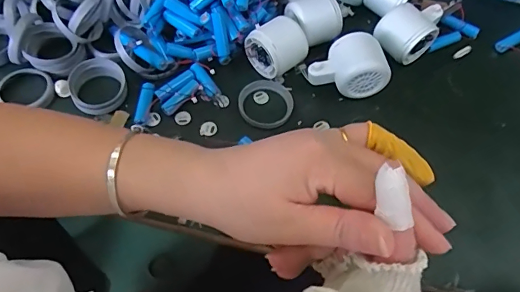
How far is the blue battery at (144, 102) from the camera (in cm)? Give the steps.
Edges: (150, 82), (138, 127)
Real size ≈ 4.9 cm
Apparent size = √((150 − 138)² + (127 − 82)²) = 47 px
Focal length ≈ 450 px
Distance from the camera = focal length × real size / apparent size = 450 × 4.9 / 47 = 46.9 cm
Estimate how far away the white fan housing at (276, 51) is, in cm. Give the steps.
Edges: (250, 64), (301, 28)
Real size ≈ 7.0 cm
Apparent size = √((301 − 250)² + (64 − 28)²) = 62 px
Distance from the camera = focal length × real size / apparent size = 450 × 7.0 / 62 = 50.8 cm
